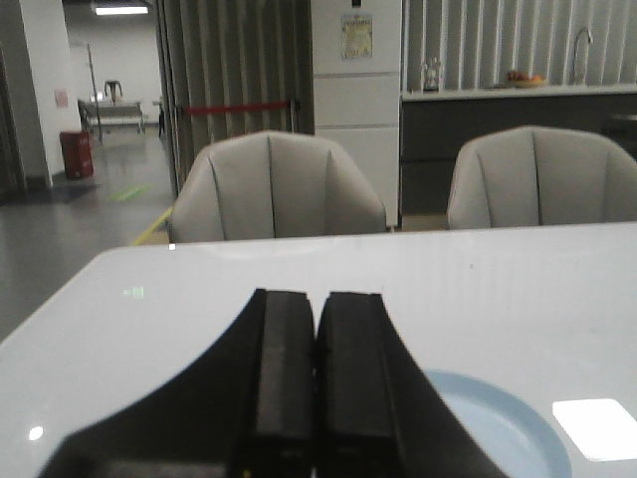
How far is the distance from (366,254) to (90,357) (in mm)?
447

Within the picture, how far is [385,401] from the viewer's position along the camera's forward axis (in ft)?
0.255

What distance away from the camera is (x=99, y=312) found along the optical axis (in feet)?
2.141

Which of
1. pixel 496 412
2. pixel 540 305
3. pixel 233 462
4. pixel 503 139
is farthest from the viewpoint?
pixel 503 139

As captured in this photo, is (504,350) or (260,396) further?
(504,350)

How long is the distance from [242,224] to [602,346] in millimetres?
799

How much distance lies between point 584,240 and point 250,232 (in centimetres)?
69.3

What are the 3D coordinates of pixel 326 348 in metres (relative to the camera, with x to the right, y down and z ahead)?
(0.001, 0.025, 0.092)

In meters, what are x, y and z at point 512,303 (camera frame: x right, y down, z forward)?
(0.245, 0.110, 0.624)

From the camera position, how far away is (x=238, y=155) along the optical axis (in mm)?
1154

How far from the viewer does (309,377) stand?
3.34 inches

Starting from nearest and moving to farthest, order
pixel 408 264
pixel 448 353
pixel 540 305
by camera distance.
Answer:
pixel 448 353, pixel 540 305, pixel 408 264

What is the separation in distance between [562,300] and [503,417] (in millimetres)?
270

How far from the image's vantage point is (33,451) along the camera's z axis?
40.0 centimetres

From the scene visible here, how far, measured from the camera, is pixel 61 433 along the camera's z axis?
420mm

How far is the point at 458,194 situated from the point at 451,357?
23.16 inches

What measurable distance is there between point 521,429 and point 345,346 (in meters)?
0.378

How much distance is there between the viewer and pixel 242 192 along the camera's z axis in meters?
1.147

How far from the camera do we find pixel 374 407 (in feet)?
0.250

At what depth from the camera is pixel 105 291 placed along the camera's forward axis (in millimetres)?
720

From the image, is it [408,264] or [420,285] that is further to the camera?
[408,264]

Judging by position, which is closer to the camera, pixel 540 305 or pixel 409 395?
pixel 409 395

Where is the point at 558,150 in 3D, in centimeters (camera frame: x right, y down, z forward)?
(53.7, -14.8, 110.2)
